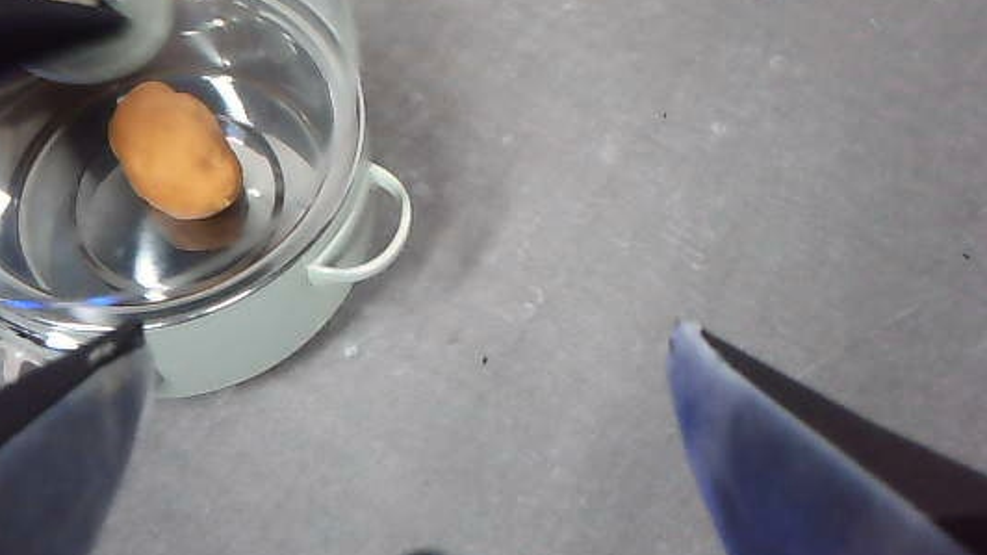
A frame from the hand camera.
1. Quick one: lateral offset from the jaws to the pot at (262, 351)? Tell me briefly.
3.3 inches to the left.
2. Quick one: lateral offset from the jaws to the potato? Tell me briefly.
5.3 inches to the left.
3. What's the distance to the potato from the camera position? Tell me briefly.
It's about 18.9 inches away.
